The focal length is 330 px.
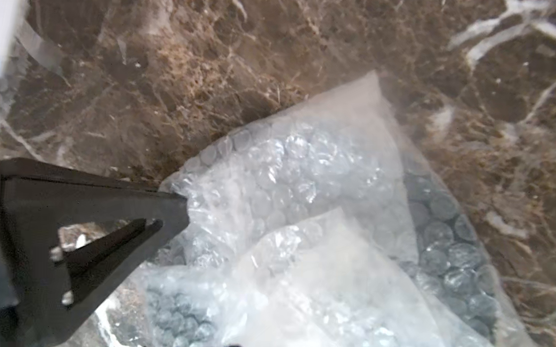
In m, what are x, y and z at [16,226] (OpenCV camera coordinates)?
(-0.090, 0.017, 0.102)

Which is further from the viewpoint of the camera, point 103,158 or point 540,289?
point 103,158

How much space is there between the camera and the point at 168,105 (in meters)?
0.178

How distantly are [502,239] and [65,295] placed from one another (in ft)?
0.597

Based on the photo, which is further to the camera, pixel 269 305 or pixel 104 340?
pixel 104 340

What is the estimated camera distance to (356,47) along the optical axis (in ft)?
0.529

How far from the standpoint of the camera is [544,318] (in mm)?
156

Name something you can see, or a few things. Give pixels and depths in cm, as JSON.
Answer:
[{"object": "black dinner plate", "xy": [453, 252], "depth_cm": 14.5}]

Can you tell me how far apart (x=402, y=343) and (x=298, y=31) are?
0.134 meters

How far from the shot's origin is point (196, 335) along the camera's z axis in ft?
0.524

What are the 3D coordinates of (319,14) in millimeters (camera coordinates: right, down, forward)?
(18, -70, 163)

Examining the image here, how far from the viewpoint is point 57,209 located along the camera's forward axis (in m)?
0.112

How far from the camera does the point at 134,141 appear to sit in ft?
0.602

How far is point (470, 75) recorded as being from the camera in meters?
0.155

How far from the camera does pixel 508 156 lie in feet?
0.507

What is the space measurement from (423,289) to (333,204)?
45mm

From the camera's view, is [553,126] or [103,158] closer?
[553,126]

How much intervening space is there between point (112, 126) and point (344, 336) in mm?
158
